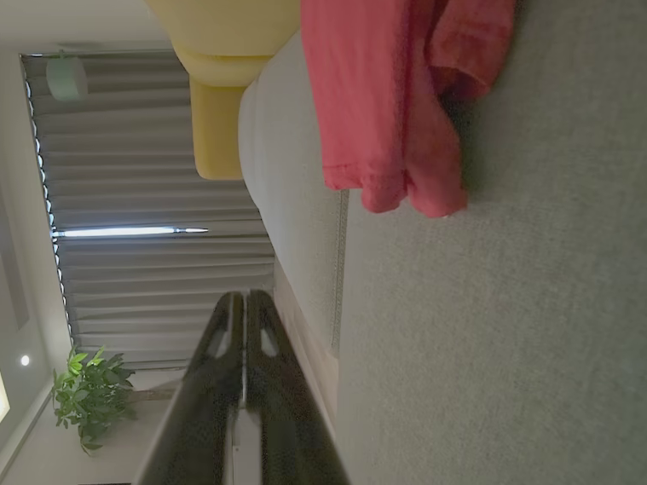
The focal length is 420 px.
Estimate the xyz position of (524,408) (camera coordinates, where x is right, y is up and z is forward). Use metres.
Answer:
(0.076, -0.064, 0.172)

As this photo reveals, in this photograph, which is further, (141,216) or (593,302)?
(141,216)

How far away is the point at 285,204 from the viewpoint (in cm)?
79.9

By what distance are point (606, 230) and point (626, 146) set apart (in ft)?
0.081

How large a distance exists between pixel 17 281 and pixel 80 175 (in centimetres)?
112.9

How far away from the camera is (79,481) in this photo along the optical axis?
264.4 cm

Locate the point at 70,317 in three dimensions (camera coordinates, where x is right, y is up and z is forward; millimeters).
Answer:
(-2454, -724, 3694)

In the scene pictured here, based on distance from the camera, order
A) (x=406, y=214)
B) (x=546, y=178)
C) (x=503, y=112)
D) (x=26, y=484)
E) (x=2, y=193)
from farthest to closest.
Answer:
1. (x=2, y=193)
2. (x=26, y=484)
3. (x=406, y=214)
4. (x=503, y=112)
5. (x=546, y=178)

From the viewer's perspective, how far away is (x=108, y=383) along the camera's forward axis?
10.308 feet

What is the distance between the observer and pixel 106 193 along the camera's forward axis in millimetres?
3446

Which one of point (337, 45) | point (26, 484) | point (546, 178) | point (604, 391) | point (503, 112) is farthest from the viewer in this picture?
point (26, 484)

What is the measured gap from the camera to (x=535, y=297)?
6.67 inches

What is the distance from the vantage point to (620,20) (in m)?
0.139

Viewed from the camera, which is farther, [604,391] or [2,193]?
[2,193]

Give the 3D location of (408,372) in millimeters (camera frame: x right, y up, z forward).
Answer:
(50, -78, 261)

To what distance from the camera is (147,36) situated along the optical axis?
102.32 inches

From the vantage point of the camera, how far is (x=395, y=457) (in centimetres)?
27.6

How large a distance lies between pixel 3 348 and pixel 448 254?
400.7 centimetres

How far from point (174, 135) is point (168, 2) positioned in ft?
9.468

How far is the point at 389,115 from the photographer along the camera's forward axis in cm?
18.6

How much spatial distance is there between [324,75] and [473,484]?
0.229m

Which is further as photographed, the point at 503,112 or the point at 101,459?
the point at 101,459

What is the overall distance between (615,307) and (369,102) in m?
0.118
